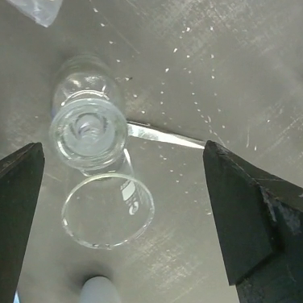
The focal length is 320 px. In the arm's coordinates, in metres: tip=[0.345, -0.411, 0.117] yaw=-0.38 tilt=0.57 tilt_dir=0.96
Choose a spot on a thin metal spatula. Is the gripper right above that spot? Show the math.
Thin metal spatula: at (169, 135)
Spot straight below the gripper: (120, 143)
Gap right in the image: about 0.053 m
Gap up in the image: about -0.037 m, after correcting for the viewing angle (in raw pixels, the point is above the landing spot)
Image right, in the arm's axes = (cos(yaw), sin(yaw)) = (cos(-0.38), sin(-0.38)) = (0.929, -0.371)
Image up, in the arm's axes = (-sin(yaw), cos(yaw)) = (0.371, 0.929)
Move = gap right * image right + gap up * image up = 0.053 * (0.929, -0.371) + (-0.037) * (0.371, 0.929) = (0.036, -0.054) m
Goal = tip + move = (0.345, -0.411) + (0.036, -0.054) = (0.381, -0.465) m
Distance to move = sqrt(0.036^2 + (-0.054)^2) = 0.065 m
Lined up (within 0.02 m)? 0.065 >= 0.02, so no
